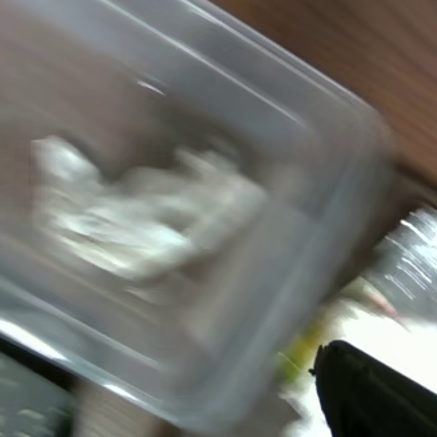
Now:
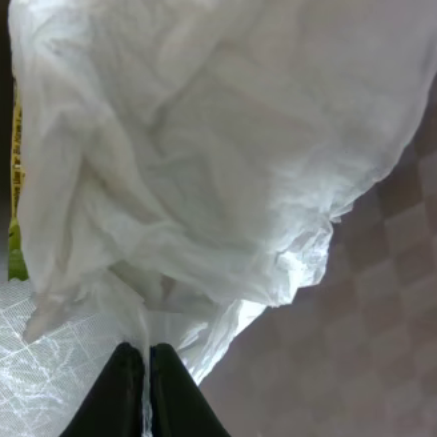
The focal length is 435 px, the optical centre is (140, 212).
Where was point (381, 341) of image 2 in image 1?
out of view
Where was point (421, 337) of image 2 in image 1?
out of view
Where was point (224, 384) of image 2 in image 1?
out of view
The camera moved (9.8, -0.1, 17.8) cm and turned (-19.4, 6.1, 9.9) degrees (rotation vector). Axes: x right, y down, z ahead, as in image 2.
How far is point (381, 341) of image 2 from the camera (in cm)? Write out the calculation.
Match in image 1: out of view, so can't triangulate
Depth: about 13.3 cm
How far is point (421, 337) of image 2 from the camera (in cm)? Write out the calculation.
Match in image 1: out of view, so can't triangulate
Depth: about 13.6 cm
